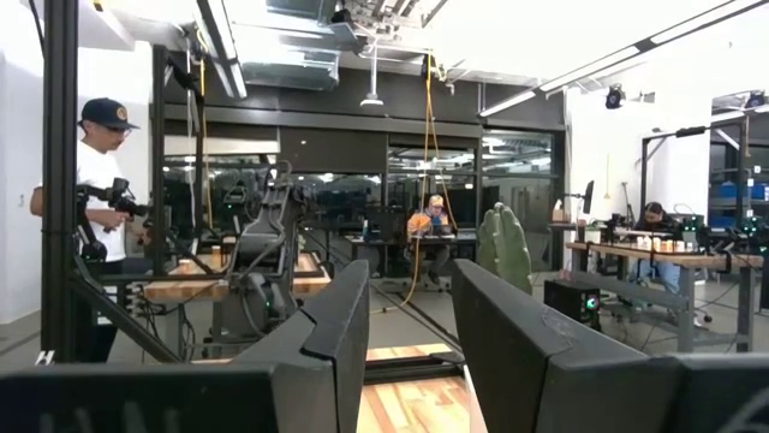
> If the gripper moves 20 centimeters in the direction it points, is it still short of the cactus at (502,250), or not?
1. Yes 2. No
1.
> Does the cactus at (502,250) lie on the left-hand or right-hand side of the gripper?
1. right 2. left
1.
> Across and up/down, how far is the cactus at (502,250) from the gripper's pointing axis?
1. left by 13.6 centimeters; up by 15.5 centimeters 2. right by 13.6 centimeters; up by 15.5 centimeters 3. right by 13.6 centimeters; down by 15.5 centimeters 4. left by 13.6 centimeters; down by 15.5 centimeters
3.
